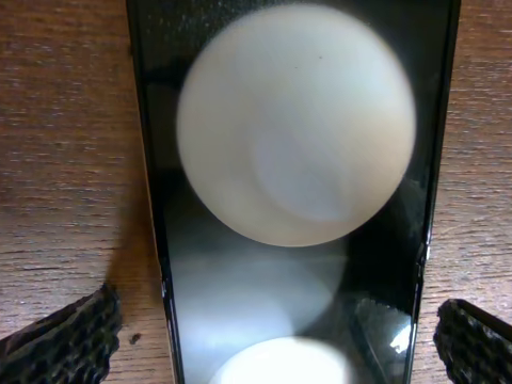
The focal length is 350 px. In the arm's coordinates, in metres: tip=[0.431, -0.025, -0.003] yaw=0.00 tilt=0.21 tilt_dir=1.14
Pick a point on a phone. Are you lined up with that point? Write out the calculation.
Phone: pixel (329, 293)
Going straight down, the gripper lands at: (280, 310)
Gap right in the picture ≈ 0.013 m
Gap up in the picture ≈ 0.005 m
Picture right, in the arm's axes = (cos(yaw), sin(yaw)) = (cos(0.00), sin(0.00)) = (1.000, 0.000)
Picture up, in the arm's axes = (-sin(yaw), cos(yaw)) = (0.000, 1.000)
Move = gap right × picture right + gap up × picture up = 0.013 × (1.000, 0.000) + 0.005 × (0.000, 1.000) = (0.013, 0.005) m
Target = tip + move = (0.431, -0.025) + (0.013, 0.005) = (0.444, -0.020) m
Distance to move = √(0.013² + 0.005²) = 0.014 m
Lined up (within 0.02 m)? 0.014 < 0.02, so yes
